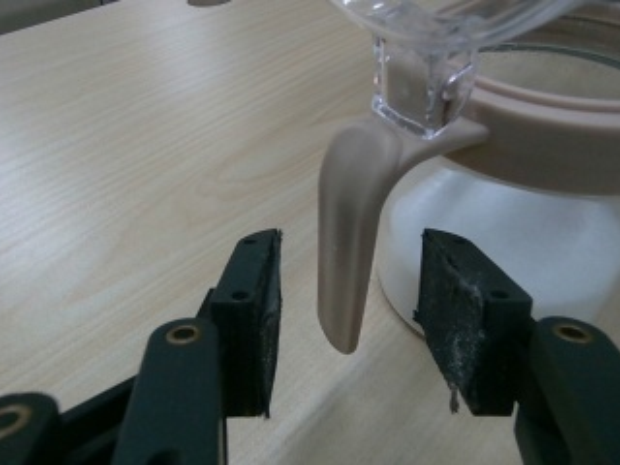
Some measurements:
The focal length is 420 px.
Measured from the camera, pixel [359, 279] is 10 cm away.
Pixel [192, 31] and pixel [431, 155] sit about 36 cm from each other.
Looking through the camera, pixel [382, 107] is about 8 cm away.
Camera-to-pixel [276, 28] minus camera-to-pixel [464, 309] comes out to 30 cm.
